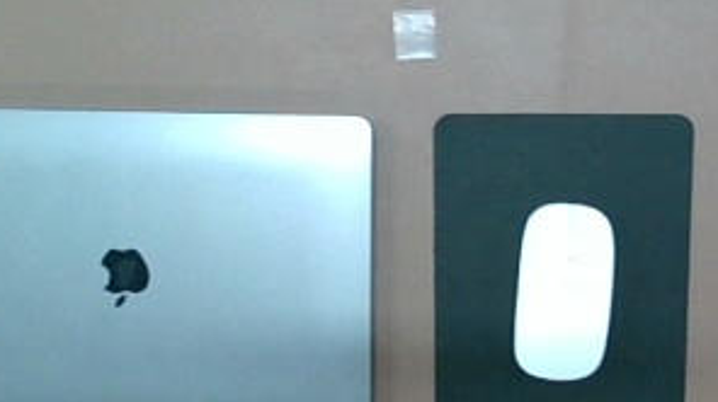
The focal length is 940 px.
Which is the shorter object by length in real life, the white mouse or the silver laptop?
The white mouse.
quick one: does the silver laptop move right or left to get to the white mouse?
Right.
